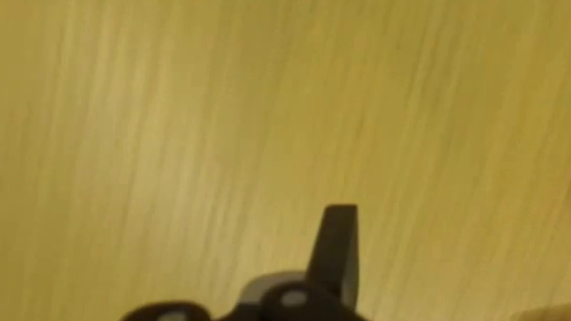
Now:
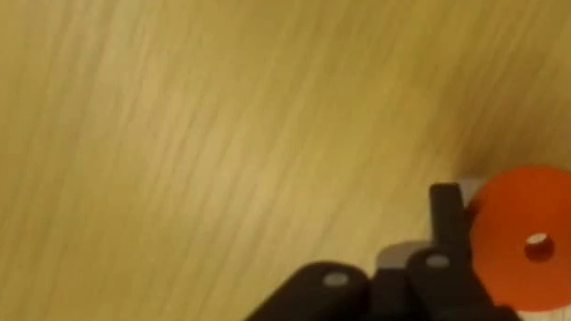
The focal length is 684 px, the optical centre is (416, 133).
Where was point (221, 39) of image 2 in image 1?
hidden
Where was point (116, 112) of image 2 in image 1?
hidden
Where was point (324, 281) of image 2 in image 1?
on the gripper
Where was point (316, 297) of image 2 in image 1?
on the gripper
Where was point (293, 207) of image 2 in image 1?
out of view
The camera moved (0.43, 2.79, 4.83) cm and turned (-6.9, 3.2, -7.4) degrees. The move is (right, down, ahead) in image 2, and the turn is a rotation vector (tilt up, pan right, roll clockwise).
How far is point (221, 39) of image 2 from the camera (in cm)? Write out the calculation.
Same point in image 1: hidden, so can't triangulate
Depth ≈ 17.6 cm
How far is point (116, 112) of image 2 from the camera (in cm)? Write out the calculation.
Same point in image 1: hidden, so can't triangulate
Depth ≈ 18.4 cm
